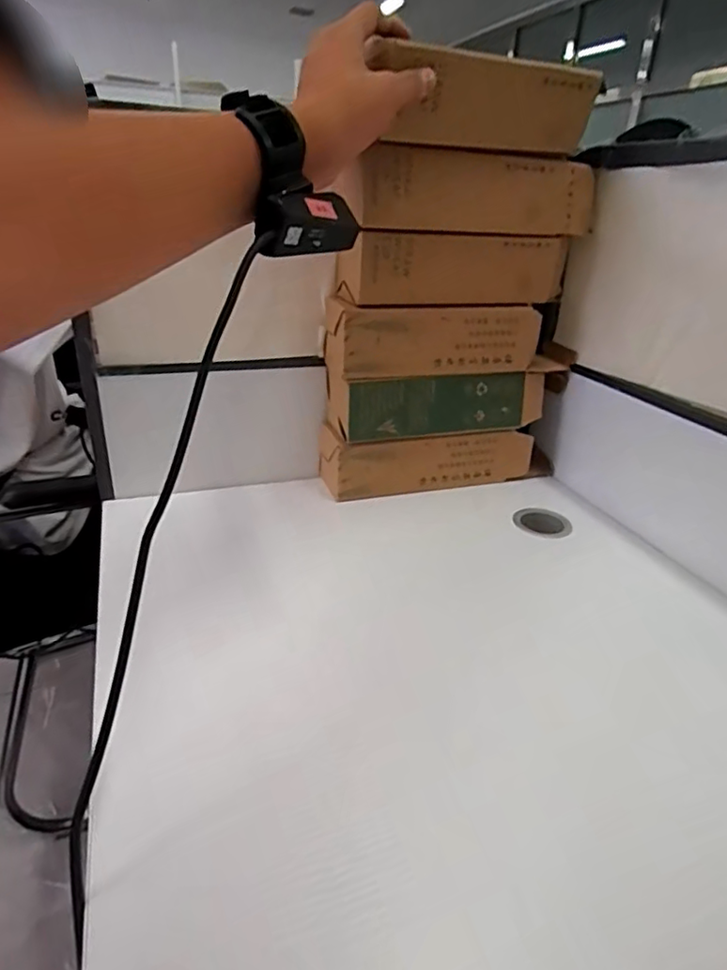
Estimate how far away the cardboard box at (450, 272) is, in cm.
58.4
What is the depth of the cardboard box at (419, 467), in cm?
66.7
